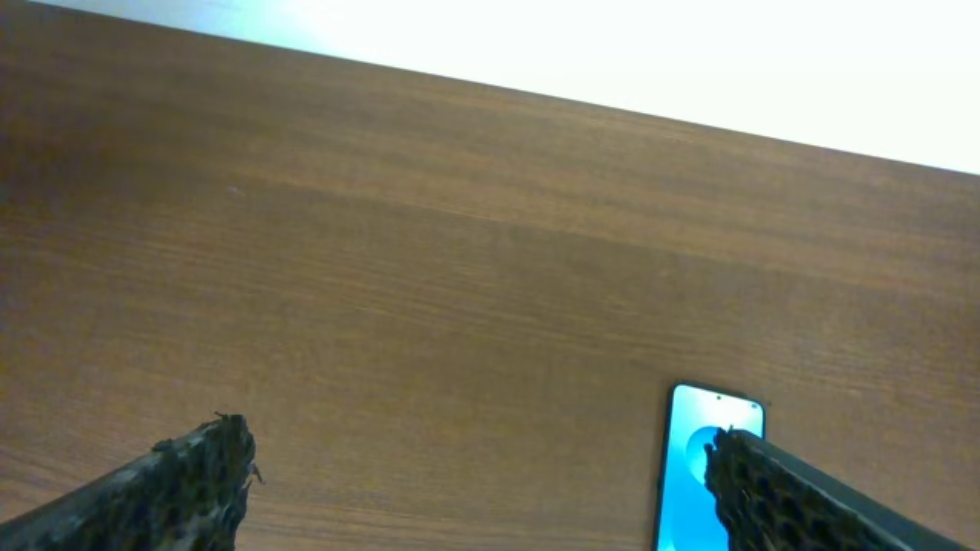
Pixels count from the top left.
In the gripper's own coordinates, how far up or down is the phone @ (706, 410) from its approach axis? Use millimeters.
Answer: Go 191 millimeters down.
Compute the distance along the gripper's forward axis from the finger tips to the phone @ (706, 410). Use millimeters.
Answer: 229 millimeters or so.
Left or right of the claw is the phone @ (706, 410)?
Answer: Right, that's it.
